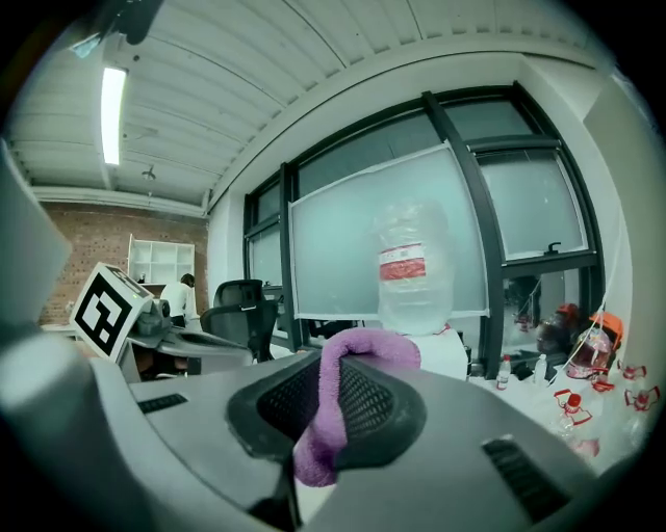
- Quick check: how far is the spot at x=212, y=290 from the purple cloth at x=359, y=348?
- roughly 284.9 cm
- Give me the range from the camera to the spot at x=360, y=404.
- roughly 7.1 cm
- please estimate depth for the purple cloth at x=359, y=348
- roughly 9.3 cm
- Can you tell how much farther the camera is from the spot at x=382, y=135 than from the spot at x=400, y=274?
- roughly 67.8 cm
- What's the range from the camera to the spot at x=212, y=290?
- roughly 215.0 cm
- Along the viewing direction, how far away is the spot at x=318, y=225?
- roughly 143.7 cm
